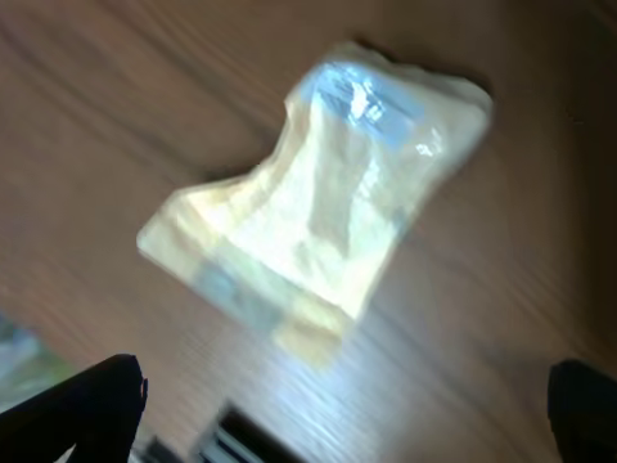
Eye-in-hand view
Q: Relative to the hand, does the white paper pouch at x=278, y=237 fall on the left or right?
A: Pretty sure it's left.
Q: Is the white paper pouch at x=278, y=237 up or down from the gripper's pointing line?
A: Shift down.
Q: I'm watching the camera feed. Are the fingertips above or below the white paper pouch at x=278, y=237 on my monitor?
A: In the picture, the fingertips are below the white paper pouch at x=278, y=237.
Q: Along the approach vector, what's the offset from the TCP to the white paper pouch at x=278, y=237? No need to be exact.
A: That'd be 182 millimeters.
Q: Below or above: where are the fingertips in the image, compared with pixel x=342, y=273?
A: In the image, the fingertips are below pixel x=342, y=273.
